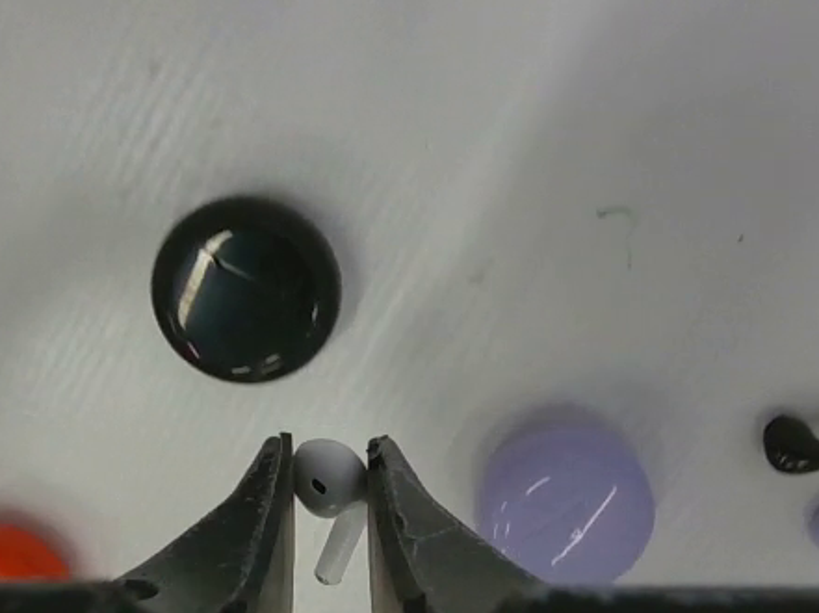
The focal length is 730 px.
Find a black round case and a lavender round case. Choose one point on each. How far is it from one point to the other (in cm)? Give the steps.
Black round case: pixel (246, 286), depth ≈ 18.0 cm
Lavender round case: pixel (565, 504), depth ≈ 19.4 cm
Offset in the image plane ≈ 10.1 cm
Depth offset = 19.4 - 18.0 = 1.4 cm
Straight-line distance = √(offset in the image plane² + depth offset²) = √(10.1² + 1.4²) = 10.2 cm
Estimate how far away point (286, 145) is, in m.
0.19
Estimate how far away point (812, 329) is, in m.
0.20
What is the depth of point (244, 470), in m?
0.21
